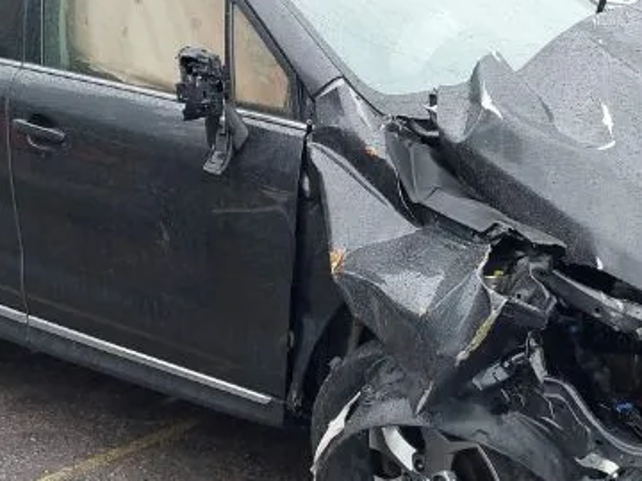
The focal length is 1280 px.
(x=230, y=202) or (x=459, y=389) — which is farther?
(x=230, y=202)

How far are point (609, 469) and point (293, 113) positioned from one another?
1.36 m

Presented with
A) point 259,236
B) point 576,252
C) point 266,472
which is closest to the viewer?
point 576,252

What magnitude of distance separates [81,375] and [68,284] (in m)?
1.07

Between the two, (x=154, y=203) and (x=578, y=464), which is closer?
(x=578, y=464)

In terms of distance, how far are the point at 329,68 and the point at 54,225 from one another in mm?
1198

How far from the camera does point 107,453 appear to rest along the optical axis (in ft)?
14.9

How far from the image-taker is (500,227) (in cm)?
300

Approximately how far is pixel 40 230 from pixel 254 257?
3.30 ft

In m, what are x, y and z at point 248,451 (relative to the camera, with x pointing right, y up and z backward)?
(-0.25, -0.74, -4.50)

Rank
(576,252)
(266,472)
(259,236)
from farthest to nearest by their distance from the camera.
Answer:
(266,472)
(259,236)
(576,252)

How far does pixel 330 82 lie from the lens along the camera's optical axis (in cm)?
357

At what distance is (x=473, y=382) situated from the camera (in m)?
2.99

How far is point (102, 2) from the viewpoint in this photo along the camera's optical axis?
4208 mm

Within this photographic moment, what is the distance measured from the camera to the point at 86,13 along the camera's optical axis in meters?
4.25

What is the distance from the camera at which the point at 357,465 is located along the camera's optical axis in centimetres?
347

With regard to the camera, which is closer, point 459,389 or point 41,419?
point 459,389

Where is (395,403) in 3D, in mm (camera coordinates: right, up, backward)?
(185, -407, -3182)

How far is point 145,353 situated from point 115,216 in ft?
1.46

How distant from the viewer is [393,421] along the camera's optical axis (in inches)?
124

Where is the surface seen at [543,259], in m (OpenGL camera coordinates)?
(0.51, -0.04, -2.90)

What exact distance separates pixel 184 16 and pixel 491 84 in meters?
1.15

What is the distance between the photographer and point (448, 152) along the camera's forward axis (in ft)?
10.3
